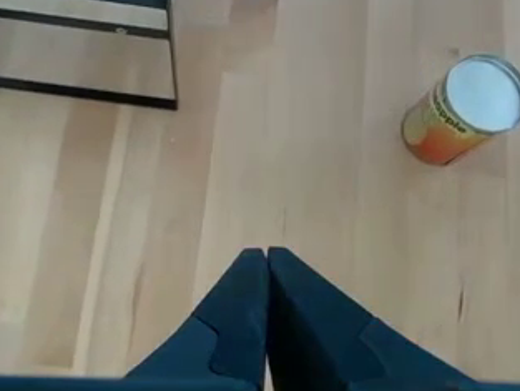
What's the real length of the can at [469, 110], longest dimension? Tell me briefly. About 4.3 inches, I think.
How much is the width of the can at [469, 110]? Tell me briefly. Around 2.3 inches across.
What is the depth value of the can at [469, 110]? Answer in a sentence. That's 16.7 inches.
